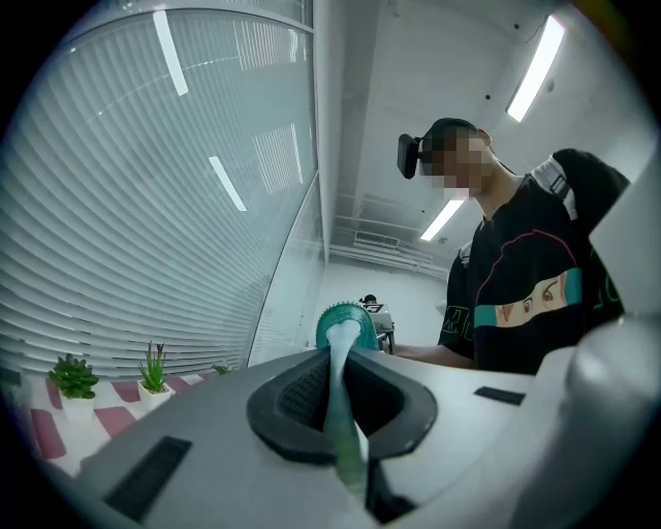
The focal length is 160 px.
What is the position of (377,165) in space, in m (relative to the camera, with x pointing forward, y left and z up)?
(2.054, -0.682, 1.503)

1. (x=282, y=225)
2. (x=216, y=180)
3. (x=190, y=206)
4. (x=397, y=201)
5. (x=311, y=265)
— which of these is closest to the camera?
(x=190, y=206)

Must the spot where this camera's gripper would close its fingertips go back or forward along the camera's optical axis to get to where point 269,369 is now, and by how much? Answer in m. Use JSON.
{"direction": "back", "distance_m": 0.045}

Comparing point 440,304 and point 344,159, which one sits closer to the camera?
point 344,159

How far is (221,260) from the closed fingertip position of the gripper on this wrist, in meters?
0.547

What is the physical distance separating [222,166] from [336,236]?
10.268ft

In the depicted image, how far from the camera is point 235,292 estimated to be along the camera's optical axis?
58.6 centimetres

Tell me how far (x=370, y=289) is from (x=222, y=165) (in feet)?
10.841

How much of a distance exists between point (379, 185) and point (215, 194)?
97.82 inches

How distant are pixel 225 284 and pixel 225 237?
0.177 m

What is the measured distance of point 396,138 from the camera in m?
1.656

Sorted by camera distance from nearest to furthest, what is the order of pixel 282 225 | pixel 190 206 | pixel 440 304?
pixel 190 206 < pixel 282 225 < pixel 440 304

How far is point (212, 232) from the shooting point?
0.416 meters

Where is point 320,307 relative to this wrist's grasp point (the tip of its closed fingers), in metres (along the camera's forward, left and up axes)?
(2.932, 0.231, -0.772)

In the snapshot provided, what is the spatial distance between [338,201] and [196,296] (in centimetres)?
271.9

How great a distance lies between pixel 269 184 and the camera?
669mm

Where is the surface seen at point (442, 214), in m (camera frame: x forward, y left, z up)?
(1.876, -1.560, 0.730)

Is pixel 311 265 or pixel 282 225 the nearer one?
pixel 282 225

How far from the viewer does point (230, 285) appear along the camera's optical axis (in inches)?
21.62

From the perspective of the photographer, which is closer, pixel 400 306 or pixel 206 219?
pixel 206 219

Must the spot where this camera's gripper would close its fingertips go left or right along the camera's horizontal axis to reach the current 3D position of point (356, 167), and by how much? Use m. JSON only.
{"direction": "right", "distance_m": 0.374}

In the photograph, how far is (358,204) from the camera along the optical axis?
268.8 cm

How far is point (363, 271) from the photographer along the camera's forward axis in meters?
3.543

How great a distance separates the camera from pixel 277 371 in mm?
64

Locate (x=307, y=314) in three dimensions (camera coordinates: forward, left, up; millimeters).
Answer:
(2186, 356, -704)

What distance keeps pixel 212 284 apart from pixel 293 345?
4.820 feet

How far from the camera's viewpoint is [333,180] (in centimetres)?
199.3
